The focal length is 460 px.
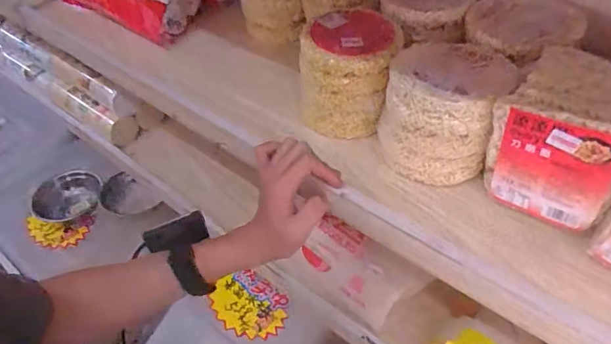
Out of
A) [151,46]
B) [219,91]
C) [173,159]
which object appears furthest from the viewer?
[173,159]

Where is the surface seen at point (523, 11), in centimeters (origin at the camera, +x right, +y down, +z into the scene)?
(23.4, -17.3, 49.1)

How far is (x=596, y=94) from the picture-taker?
382mm

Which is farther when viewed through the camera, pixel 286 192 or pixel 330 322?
pixel 330 322

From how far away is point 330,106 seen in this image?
51.0 centimetres

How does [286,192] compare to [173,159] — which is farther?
[173,159]

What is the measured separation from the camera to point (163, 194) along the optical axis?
885 millimetres

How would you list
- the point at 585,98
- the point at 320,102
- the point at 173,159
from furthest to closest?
1. the point at 173,159
2. the point at 320,102
3. the point at 585,98

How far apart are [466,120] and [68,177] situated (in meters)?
0.839

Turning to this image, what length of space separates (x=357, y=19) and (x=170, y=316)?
1.859 ft

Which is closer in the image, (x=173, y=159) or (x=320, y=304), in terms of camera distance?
(x=320, y=304)

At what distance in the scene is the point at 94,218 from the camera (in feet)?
2.979

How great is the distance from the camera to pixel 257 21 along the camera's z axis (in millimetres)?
659

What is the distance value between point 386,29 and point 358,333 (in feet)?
1.336

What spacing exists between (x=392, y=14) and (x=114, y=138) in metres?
0.645

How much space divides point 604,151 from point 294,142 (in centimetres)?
27.6

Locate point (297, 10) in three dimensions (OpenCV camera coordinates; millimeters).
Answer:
(-10, -222, 627)

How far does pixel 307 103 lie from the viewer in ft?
1.723

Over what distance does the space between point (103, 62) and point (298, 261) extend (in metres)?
0.403

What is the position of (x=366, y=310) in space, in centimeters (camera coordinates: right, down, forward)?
(8.5, 19.2, 63.0)

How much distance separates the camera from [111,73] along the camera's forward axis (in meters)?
0.651

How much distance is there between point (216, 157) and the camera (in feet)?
2.905

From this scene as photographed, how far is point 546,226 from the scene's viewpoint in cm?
43.9
